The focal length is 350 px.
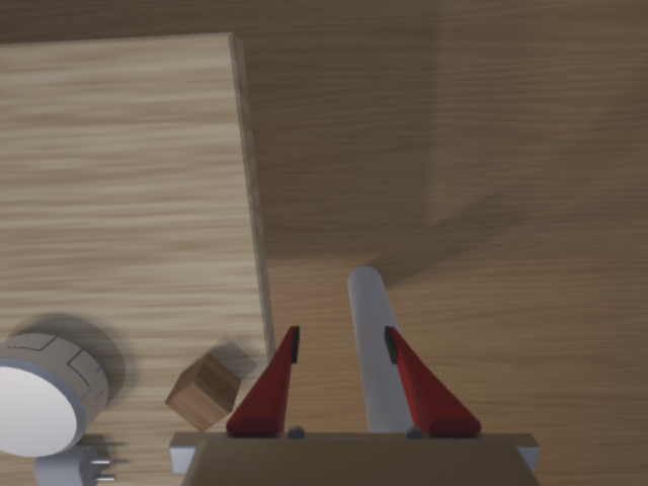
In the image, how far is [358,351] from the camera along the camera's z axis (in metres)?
0.63

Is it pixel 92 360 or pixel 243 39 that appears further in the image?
pixel 243 39

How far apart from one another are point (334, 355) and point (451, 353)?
0.34 m

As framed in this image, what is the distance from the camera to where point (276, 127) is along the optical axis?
791 mm

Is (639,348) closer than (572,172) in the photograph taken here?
No

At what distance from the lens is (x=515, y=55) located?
2.436 ft

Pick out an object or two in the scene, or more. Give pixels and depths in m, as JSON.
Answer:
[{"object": "block", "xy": [204, 393], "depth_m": 0.229}, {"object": "can", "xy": [48, 394], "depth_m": 0.226}, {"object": "charger", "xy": [72, 468], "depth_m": 0.267}]

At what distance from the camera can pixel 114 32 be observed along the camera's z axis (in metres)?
0.73

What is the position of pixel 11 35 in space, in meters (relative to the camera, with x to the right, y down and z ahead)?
(-0.656, -0.435, 0.730)

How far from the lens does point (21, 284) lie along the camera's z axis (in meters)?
0.24

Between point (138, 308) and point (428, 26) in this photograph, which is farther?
point (428, 26)

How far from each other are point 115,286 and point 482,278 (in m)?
0.89

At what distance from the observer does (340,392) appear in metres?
1.05

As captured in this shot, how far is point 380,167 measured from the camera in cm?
82.2

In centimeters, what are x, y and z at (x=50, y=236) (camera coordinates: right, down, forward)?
(-17.8, -0.4, 22.6)

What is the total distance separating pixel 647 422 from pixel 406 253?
0.98m

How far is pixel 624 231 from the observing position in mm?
876

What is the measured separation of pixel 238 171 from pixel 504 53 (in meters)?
0.78
